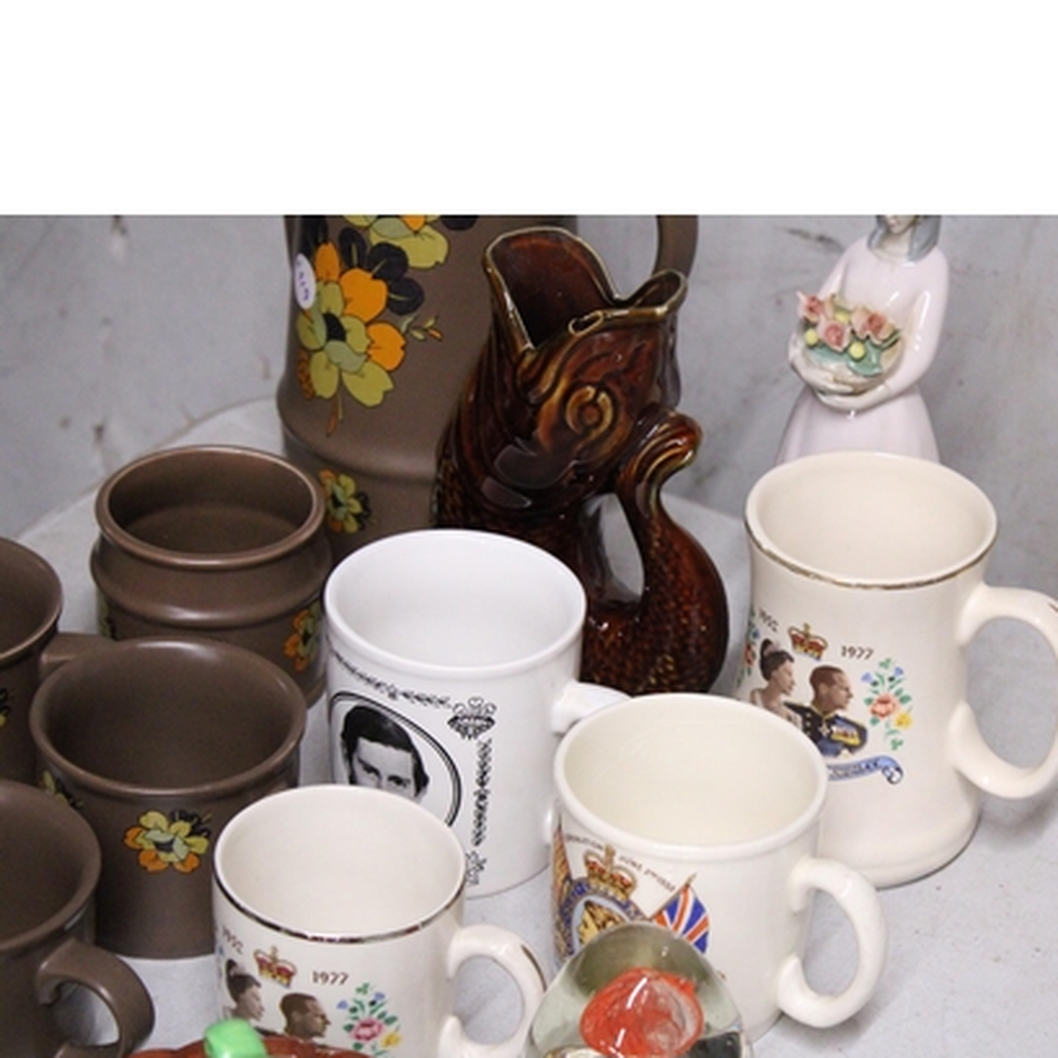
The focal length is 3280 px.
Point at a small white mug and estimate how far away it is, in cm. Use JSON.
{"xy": [891, 653], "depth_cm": 107.8}
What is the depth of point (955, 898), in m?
1.113
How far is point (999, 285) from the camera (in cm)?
125.8
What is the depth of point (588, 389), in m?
1.090
